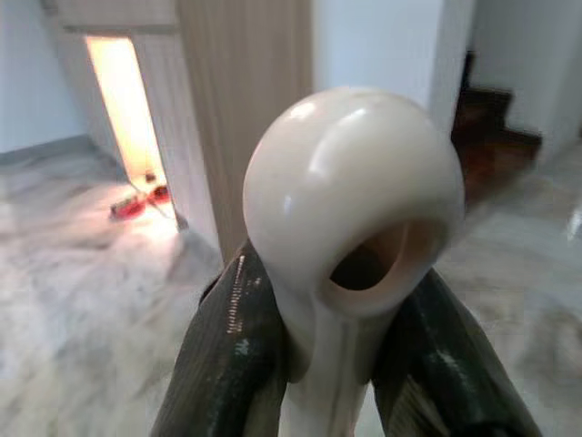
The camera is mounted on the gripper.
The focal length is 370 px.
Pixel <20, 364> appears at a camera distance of 1060 millimeters.
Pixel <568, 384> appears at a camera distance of 922 millimeters.
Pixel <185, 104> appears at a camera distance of 1094 millimeters.
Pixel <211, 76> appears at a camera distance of 1049 millimeters.
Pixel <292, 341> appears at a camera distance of 66 millimeters.
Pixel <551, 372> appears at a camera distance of 948 millimeters.
